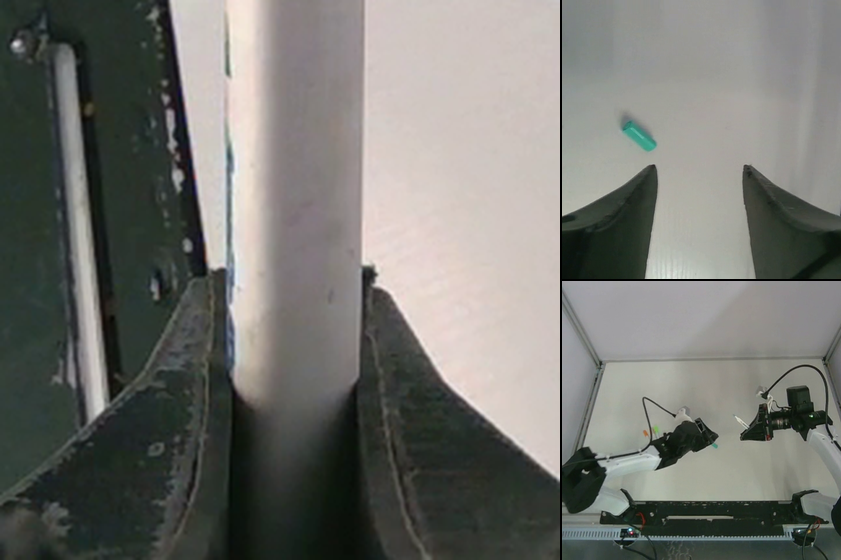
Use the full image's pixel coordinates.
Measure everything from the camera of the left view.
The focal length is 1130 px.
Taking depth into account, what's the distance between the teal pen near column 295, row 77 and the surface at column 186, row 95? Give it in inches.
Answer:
Around 15 in.
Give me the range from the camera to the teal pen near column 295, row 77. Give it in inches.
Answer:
Depth: 4 in.
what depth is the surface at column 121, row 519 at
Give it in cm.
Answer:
8 cm, roughly.
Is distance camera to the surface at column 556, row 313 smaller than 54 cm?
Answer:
Yep
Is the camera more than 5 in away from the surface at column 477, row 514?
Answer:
Nope
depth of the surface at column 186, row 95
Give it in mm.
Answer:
468 mm or so.
